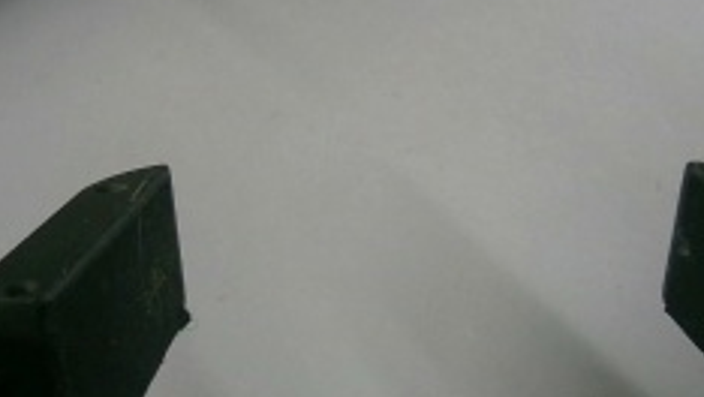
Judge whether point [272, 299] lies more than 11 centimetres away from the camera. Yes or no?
Yes.
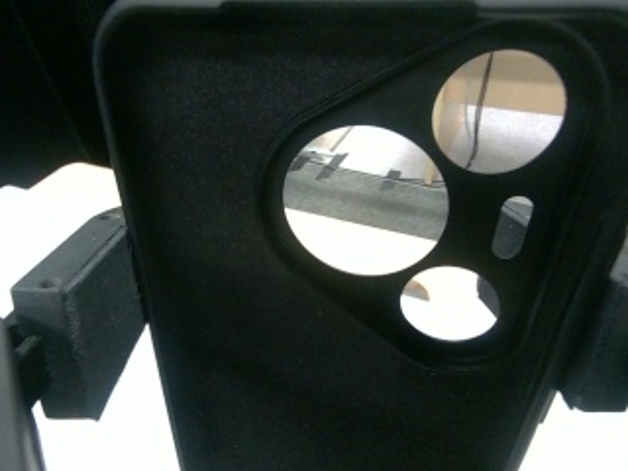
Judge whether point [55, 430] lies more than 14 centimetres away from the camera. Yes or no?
Yes.
